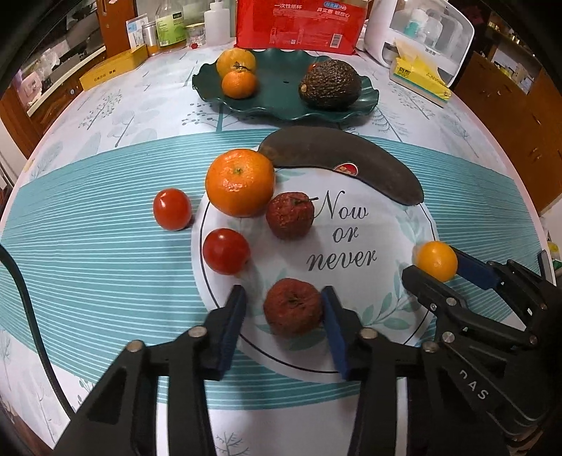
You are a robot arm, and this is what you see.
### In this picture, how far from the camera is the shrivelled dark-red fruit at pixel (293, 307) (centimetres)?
approx. 10.2 centimetres

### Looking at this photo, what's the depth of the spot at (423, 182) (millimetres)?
approx. 186 millimetres

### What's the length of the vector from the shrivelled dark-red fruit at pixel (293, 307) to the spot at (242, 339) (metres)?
approx. 0.041 metres

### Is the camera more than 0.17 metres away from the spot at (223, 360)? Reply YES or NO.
NO

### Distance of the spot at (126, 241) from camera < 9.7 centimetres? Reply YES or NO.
NO

